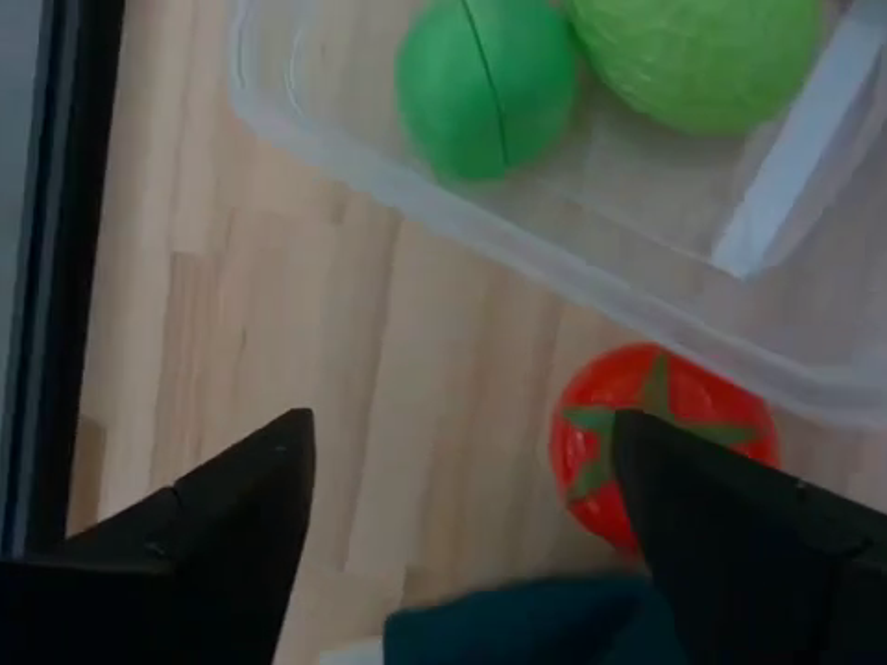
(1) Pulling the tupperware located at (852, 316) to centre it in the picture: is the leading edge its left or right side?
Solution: left
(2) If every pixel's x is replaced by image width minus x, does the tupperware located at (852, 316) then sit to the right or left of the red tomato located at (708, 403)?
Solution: left
